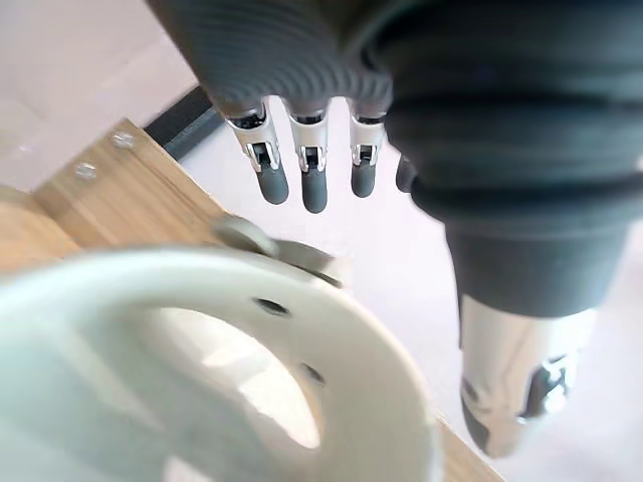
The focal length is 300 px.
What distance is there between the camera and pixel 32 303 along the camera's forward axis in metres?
0.074

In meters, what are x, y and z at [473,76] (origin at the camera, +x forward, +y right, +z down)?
(0.044, 0.021, -0.025)

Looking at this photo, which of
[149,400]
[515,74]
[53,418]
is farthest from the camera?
[149,400]

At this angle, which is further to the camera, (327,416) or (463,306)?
(327,416)

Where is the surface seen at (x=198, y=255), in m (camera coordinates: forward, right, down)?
(0.062, -0.027, 0.001)

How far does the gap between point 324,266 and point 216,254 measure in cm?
2.9

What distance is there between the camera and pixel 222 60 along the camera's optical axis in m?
0.062

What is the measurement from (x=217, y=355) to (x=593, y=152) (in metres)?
0.117

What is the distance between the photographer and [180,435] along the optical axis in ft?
0.279

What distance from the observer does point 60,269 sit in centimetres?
7.6

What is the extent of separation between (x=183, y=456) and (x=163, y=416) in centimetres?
1.3

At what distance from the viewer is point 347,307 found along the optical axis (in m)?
0.072

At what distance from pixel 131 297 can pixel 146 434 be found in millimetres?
38

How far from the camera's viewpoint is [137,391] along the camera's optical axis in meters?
0.086

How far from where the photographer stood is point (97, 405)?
74 millimetres

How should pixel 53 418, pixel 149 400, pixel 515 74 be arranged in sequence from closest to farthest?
pixel 515 74
pixel 53 418
pixel 149 400

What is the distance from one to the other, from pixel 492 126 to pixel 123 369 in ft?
0.341

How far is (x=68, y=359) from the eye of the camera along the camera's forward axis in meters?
0.067

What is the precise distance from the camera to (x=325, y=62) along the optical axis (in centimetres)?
6.0

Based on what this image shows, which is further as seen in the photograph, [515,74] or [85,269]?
[85,269]

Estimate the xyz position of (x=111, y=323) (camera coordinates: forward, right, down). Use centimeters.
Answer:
(7.9, -5.7, 1.9)

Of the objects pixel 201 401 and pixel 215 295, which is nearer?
pixel 215 295

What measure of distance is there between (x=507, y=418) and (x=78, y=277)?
4.41 inches
